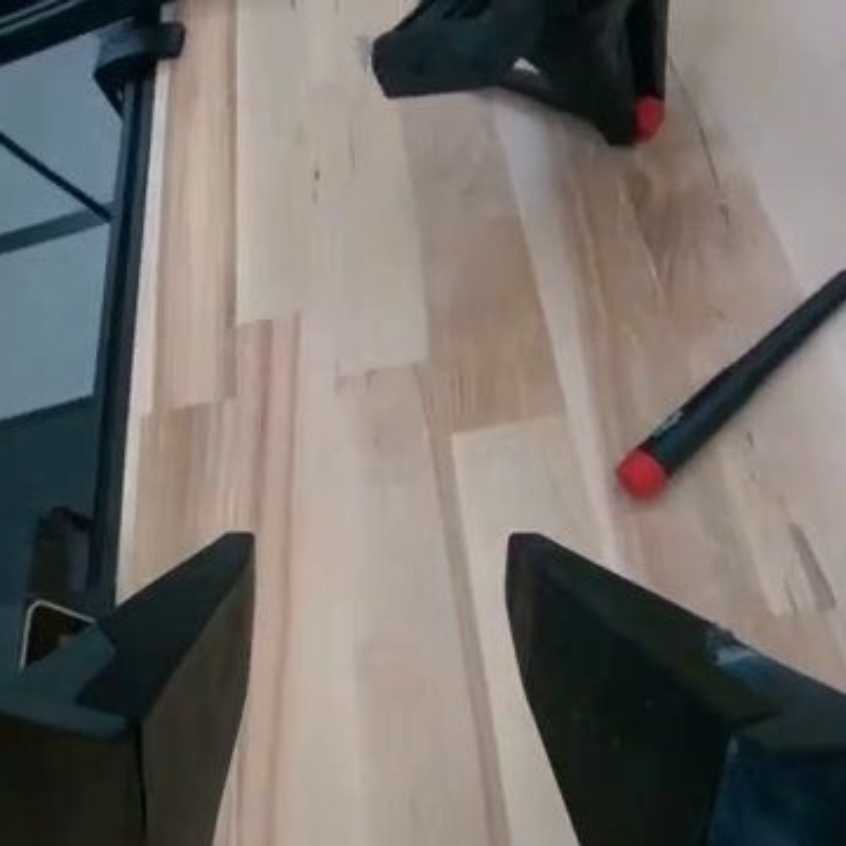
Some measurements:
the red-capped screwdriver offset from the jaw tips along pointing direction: 13.1 cm.
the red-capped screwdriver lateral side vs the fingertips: Right.
